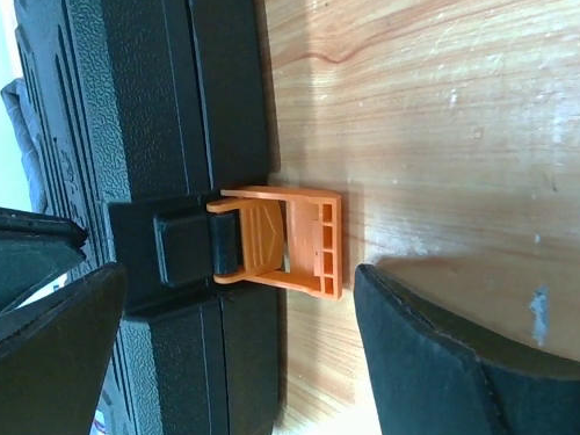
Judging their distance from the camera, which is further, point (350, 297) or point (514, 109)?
point (350, 297)

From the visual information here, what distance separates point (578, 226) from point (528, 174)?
1.5cm

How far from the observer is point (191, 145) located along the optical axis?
153mm

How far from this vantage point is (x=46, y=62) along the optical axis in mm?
183

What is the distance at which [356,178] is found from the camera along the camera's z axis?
14.7 centimetres

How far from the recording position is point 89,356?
11.6 cm

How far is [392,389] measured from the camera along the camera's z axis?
113mm

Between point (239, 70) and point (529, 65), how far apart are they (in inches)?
3.68

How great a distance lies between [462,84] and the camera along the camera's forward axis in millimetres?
112

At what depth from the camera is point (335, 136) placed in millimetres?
150

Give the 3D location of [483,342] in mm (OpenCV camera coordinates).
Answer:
(35, 23, 85)

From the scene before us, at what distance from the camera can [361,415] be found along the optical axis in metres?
0.169

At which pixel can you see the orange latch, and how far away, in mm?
(287, 243), 176 mm

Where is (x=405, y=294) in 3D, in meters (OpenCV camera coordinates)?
(0.029, 0.019, 0.116)

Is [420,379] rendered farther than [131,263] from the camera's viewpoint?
No

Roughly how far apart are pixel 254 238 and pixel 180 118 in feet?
0.166

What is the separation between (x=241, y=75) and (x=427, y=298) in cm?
9.7

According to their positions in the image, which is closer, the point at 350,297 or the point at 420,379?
the point at 420,379
